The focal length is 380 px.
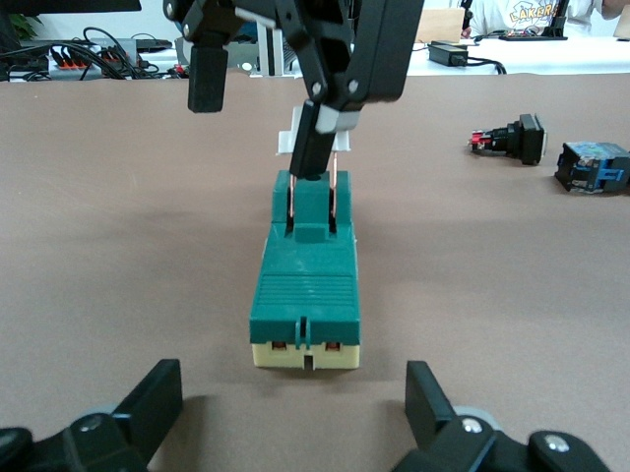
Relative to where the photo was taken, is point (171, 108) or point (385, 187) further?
point (171, 108)

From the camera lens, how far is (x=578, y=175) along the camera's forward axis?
29.1 centimetres

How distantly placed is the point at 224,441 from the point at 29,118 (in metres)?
0.524

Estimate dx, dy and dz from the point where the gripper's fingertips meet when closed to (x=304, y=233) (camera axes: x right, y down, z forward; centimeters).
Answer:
(0.4, -6.5, 2.1)

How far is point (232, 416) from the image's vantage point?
0.465 feet

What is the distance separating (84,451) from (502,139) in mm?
376

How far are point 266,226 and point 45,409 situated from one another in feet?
0.492

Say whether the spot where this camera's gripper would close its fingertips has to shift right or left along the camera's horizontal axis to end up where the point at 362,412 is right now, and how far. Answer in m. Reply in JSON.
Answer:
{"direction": "right", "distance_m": 0.027}

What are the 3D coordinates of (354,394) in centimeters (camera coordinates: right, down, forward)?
(1.4, 6.1, 14.9)

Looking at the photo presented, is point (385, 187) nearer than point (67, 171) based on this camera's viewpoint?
Yes

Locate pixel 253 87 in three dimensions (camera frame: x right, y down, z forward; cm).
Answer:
(-10.4, -24.8, 61.5)

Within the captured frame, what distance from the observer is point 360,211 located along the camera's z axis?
271mm

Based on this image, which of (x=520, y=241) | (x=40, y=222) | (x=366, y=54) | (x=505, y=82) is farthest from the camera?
(x=505, y=82)

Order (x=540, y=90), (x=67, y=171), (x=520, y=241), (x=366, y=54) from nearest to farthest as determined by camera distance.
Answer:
(x=366, y=54) < (x=520, y=241) < (x=67, y=171) < (x=540, y=90)

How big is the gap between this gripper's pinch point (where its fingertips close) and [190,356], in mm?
47

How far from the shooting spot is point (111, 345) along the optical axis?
0.171m

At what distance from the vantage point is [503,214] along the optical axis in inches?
10.53

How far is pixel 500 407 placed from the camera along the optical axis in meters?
0.144

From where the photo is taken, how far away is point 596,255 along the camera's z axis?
22.6cm

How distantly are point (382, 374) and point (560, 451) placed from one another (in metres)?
0.072

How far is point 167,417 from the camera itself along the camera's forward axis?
138mm

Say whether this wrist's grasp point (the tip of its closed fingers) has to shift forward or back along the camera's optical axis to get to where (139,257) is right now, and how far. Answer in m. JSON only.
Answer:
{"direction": "forward", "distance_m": 0.063}

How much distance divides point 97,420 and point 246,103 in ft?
1.584

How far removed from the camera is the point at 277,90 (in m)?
0.593

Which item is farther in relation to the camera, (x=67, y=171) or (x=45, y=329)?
(x=67, y=171)

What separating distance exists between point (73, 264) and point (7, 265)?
0.123ft

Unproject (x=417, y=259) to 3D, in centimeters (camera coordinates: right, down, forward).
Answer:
(5.9, 1.1, 22.4)
